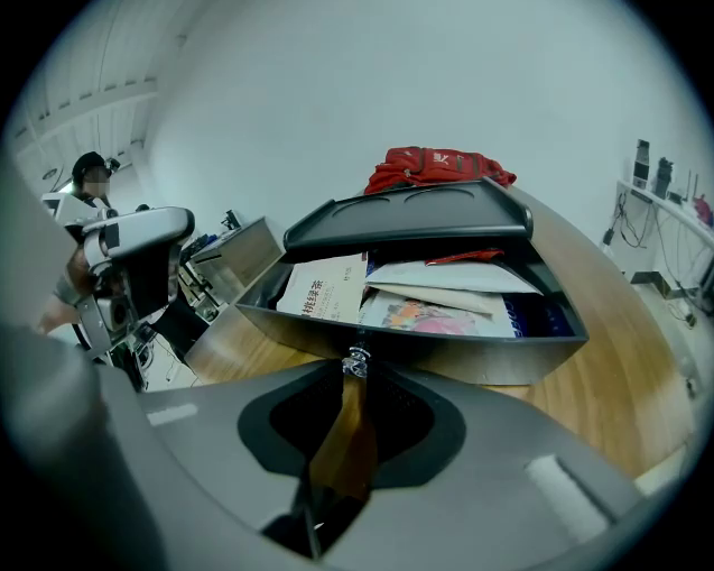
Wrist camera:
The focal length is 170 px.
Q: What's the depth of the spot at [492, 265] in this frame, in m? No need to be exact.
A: 0.11 m from the camera.
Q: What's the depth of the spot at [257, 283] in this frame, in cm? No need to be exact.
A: Looks like 16 cm.
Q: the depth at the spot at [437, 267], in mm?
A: The depth is 129 mm.
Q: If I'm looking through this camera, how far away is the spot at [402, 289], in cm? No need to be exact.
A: About 13 cm from the camera.
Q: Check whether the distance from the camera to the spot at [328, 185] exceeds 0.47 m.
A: yes
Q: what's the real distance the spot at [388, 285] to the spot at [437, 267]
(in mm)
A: I'd say 43 mm.
